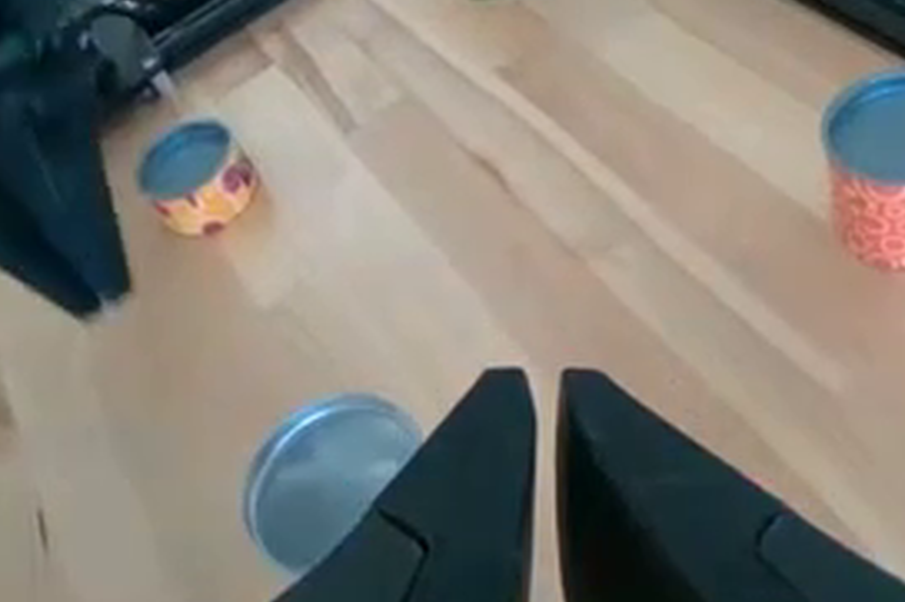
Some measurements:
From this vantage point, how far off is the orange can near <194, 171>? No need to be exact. I'd estimate 62 centimetres.
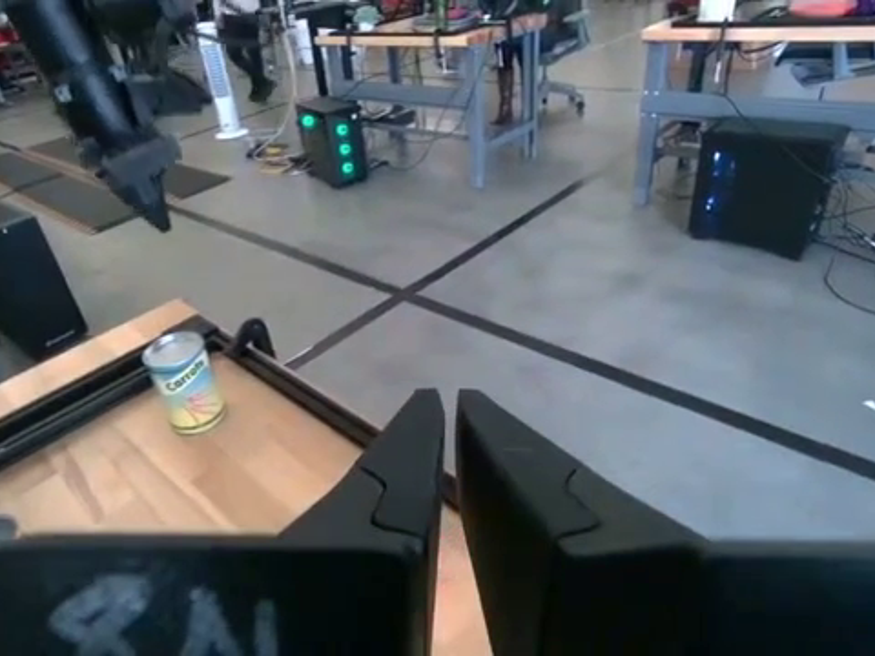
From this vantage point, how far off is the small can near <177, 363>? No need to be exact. I'd estimate 63 centimetres.
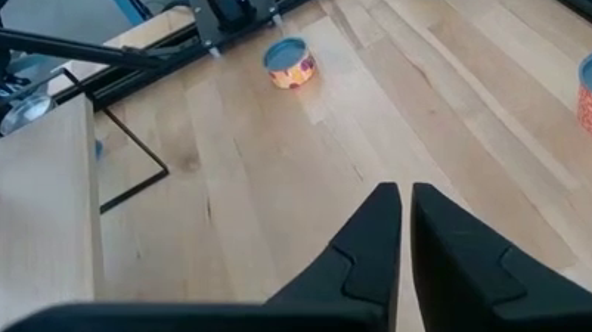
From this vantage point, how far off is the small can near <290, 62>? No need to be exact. I'd estimate 61 centimetres.
